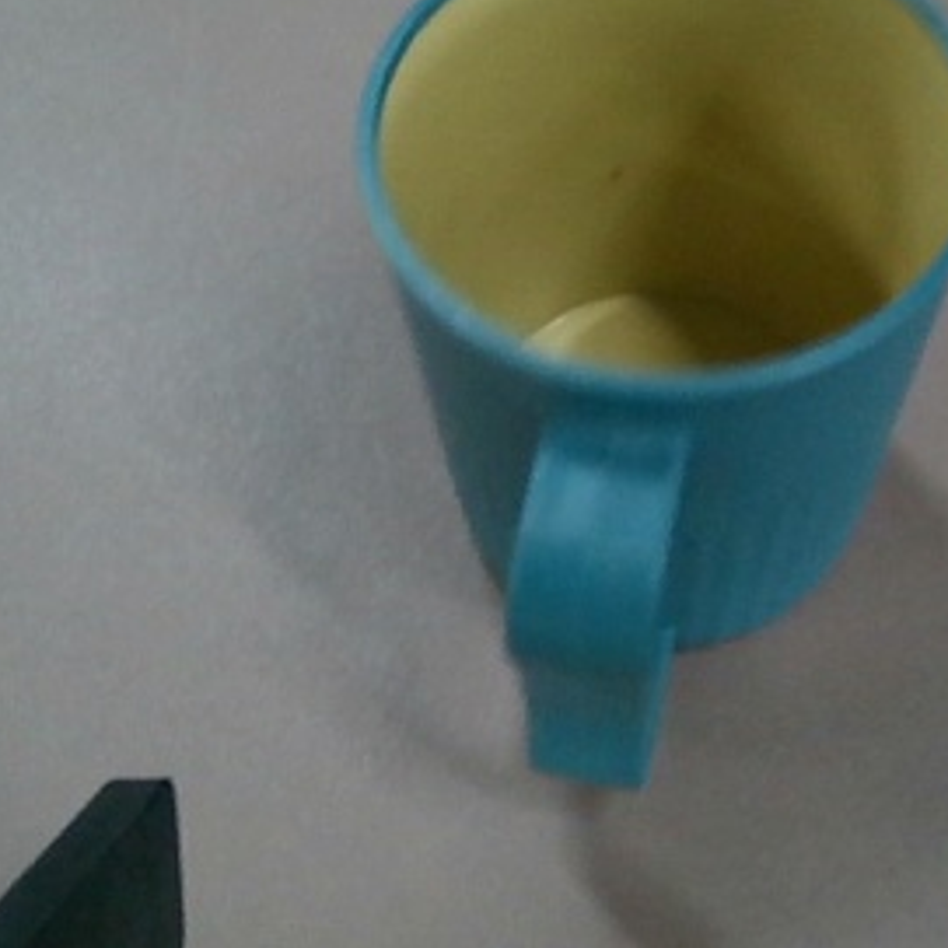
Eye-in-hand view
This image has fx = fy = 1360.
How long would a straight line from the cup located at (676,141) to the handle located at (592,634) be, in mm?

100

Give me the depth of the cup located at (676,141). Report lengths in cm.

22.8

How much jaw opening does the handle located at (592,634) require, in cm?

1.8

